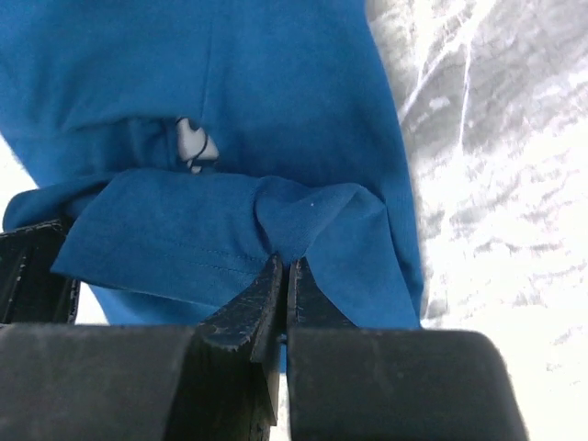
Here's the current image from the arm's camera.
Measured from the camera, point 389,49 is 16.4 cm away.
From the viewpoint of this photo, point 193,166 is 20.0 cm away.
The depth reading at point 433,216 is 19.6 cm.
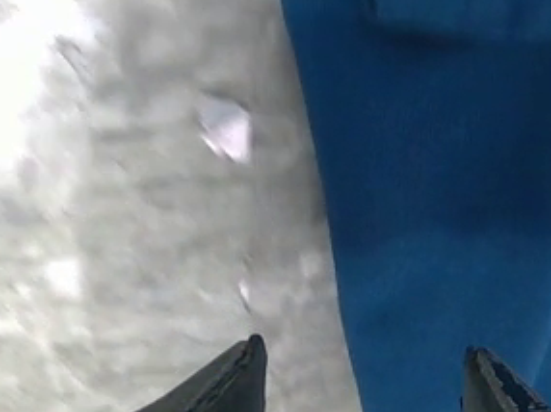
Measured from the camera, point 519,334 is 18.6 cm away.
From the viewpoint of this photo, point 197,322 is 18.1 cm away.
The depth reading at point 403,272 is 17.5 cm.
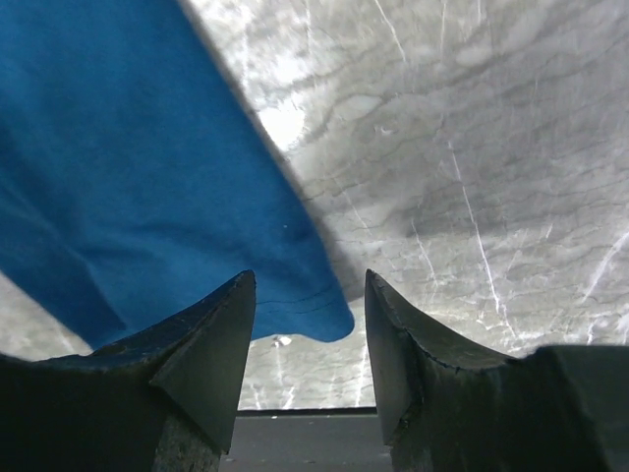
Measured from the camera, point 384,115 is 13.3 cm away.
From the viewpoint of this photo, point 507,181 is 13.9 cm away.
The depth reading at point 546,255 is 15.5 cm.
